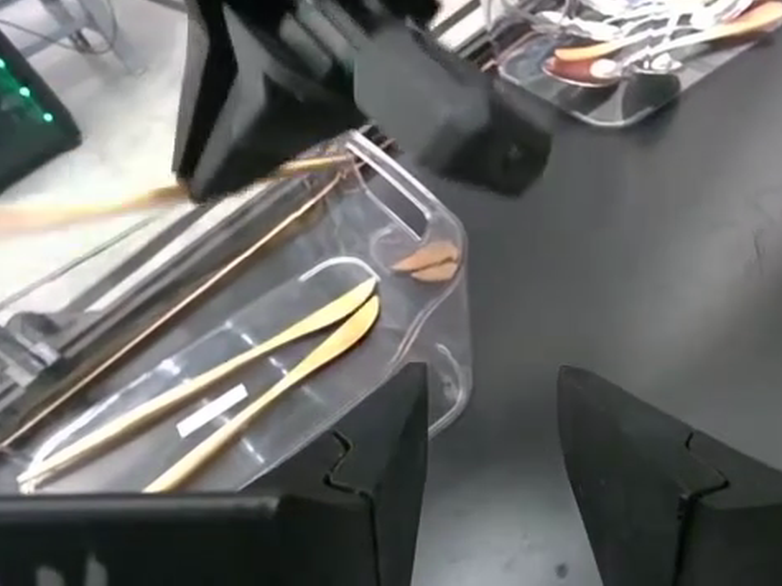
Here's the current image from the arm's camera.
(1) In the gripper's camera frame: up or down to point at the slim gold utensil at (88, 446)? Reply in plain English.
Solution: In my own camera frame, to point at the slim gold utensil at (88, 446) I have to go down.
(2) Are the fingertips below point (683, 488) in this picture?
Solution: No.
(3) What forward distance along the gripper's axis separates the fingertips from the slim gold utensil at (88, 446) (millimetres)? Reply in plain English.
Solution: Depth-wise, along the approach, the slim gold utensil at (88, 446) lies in front of the fingers by 153 mm.
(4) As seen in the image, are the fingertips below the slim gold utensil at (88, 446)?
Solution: No.
